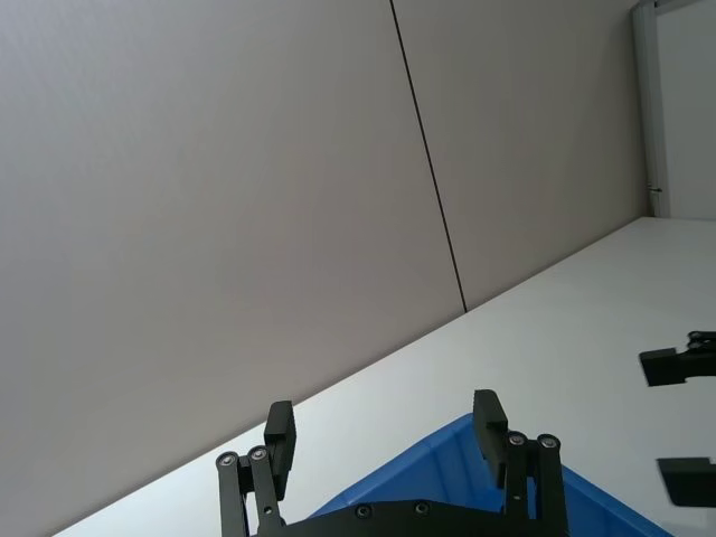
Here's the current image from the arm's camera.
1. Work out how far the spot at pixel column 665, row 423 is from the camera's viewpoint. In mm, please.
Around 367 mm
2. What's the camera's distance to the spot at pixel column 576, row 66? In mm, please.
Around 673 mm
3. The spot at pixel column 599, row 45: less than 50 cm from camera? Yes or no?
No
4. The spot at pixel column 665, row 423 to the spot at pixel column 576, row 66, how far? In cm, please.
Around 53.8 cm
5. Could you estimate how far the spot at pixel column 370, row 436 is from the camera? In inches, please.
Around 17.6 in
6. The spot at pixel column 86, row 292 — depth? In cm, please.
Around 41.8 cm
